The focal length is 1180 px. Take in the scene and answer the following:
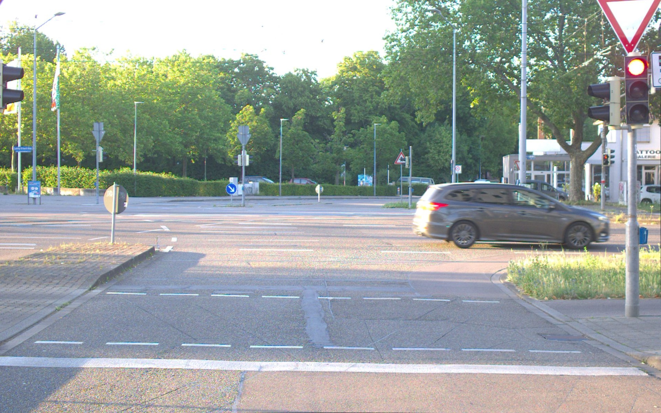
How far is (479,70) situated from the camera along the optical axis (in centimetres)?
6588

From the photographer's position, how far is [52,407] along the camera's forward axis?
26.9 ft

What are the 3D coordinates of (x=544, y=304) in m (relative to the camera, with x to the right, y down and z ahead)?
(2.94, 1.38, 16.06)

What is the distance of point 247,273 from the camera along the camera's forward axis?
1938cm

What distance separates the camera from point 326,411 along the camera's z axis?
326 inches

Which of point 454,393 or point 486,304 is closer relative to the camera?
point 454,393

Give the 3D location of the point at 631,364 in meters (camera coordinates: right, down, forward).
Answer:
(2.81, 1.49, 10.93)

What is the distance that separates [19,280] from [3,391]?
8.09 m

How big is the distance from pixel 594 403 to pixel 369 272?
1183 cm

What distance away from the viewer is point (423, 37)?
69895mm

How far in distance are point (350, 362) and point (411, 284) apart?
25.8ft

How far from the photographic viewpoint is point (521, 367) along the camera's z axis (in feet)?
34.9

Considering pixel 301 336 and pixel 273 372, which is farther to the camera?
pixel 301 336

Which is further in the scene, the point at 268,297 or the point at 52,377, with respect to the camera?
the point at 268,297

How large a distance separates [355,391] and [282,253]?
15160 mm

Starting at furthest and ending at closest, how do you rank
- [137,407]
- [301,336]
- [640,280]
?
[640,280]
[301,336]
[137,407]

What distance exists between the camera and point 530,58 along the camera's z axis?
65.7m

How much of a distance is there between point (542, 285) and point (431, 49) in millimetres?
50567

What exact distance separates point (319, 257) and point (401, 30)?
47752 millimetres

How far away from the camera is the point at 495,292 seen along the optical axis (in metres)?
17.5

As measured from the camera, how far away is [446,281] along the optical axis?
1910 cm

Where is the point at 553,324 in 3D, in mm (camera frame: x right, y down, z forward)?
(2670, 1444, 14007)

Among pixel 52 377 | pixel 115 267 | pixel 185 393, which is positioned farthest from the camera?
pixel 115 267
